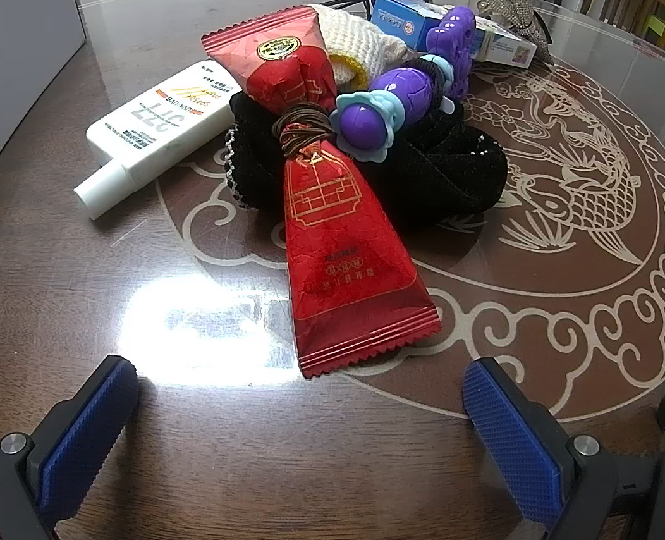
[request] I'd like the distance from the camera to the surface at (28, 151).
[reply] about 18.4 centimetres
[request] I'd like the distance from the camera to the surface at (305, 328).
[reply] about 12.5 centimetres
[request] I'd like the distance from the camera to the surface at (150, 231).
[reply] about 15.7 centimetres
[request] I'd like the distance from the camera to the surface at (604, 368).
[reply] about 13.6 centimetres
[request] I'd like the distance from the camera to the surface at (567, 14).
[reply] about 43.8 centimetres
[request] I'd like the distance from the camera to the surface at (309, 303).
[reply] about 12.3 centimetres
